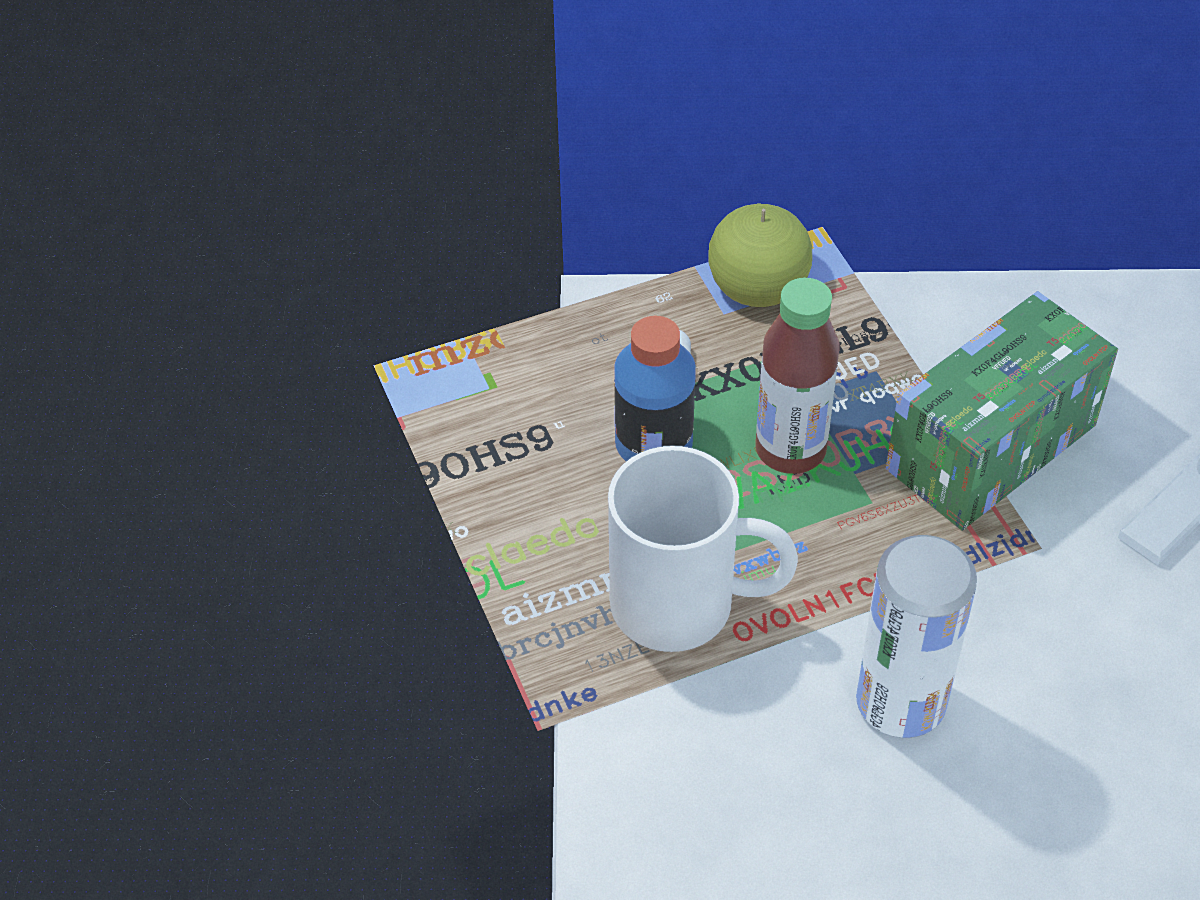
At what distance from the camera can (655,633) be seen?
1156 mm

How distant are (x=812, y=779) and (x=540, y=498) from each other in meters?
0.257

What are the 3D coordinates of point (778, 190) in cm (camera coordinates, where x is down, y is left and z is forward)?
(-23.1, -15.9, 174.3)

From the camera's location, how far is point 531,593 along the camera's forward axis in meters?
1.196

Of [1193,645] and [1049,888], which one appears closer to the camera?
[1049,888]

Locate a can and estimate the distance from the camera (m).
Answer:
(914,635), 1.043 m

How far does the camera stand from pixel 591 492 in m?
1.244

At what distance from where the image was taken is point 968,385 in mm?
1195

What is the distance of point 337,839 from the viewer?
71.38 inches

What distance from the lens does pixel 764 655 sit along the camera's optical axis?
3.828 feet

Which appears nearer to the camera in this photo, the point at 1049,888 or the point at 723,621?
the point at 1049,888

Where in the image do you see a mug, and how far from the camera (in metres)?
(681, 577), 1.108 metres

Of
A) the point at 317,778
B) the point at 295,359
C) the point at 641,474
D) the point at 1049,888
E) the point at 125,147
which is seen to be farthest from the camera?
the point at 125,147

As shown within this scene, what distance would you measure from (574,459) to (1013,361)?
28.4 centimetres

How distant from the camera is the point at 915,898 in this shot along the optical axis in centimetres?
106.8

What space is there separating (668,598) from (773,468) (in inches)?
6.48

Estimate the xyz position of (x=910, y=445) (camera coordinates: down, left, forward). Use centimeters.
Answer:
(-0.3, -19.3, 121.4)

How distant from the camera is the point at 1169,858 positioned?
108.1cm

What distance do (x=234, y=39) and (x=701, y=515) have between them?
1565mm
